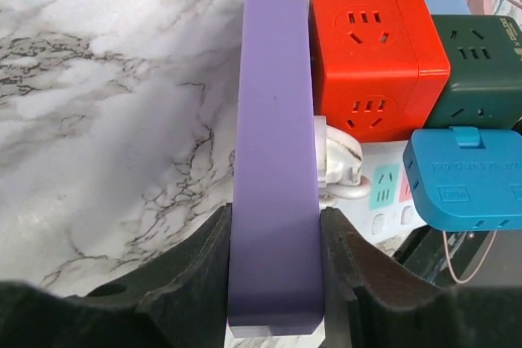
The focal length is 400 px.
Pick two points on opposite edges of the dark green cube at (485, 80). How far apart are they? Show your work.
Real size ~ 6.1 cm
Opposite edges: (485, 128), (487, 15)
Apparent size = sqrt((487 - 485)**2 + (128 - 15)**2) = 113 px
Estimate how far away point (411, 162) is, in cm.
20.6
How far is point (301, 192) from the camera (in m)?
0.14
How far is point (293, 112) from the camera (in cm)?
15.8
